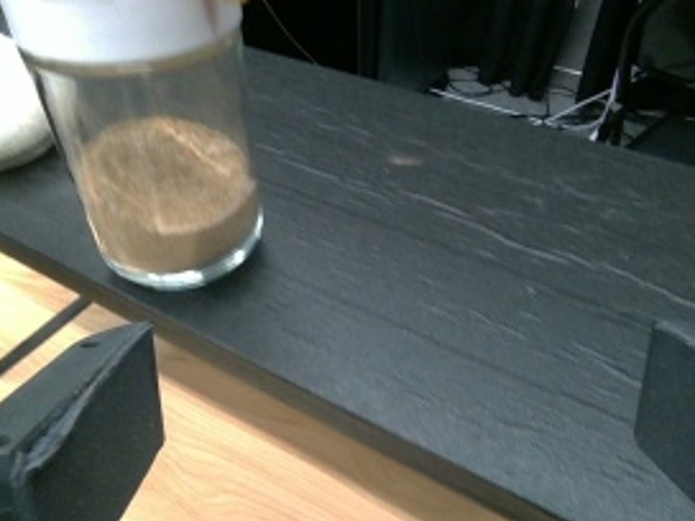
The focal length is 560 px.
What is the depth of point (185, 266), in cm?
18.8
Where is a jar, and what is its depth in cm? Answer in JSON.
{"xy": [134, 60], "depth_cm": 14.1}
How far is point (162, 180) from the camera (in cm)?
16.5
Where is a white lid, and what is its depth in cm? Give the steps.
Location: (67, 31)
Edge pixels: (11, 31), (228, 31)
Span in the image = 228 - 11 = 217 px
True span ≈ 5.5 cm
Distance from the camera = focal length · true span / span in the image = 560 · 5.5 / 217 = 14.2 cm
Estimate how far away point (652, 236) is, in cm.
22.1
